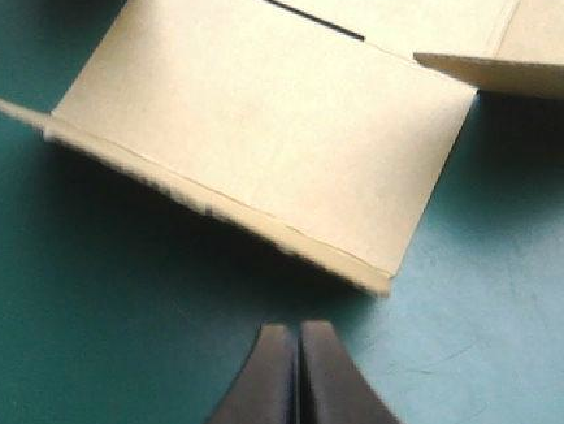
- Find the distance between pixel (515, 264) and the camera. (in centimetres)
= 27.7
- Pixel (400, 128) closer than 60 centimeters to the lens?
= Yes.
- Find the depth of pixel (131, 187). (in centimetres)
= 29.5
